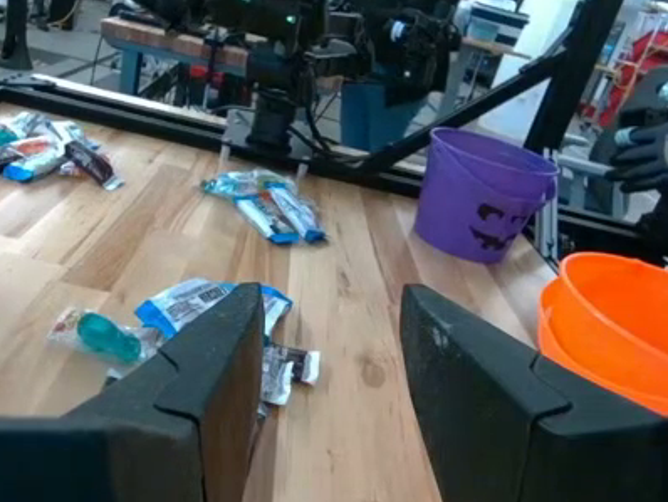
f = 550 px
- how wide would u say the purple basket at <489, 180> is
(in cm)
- 12.6 cm
